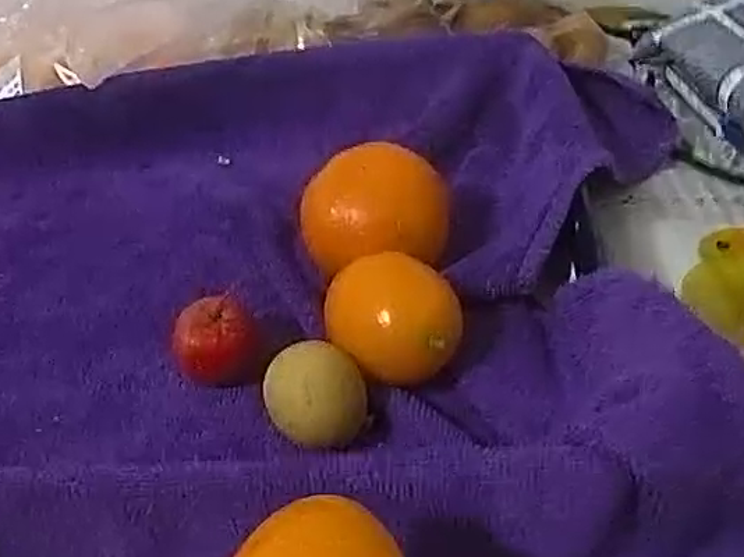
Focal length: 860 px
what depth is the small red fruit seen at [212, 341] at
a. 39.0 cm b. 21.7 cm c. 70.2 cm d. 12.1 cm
b
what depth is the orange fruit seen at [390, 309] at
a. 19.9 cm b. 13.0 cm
a
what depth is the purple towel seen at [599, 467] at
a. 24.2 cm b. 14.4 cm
b
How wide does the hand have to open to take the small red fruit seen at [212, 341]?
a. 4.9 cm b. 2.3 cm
b
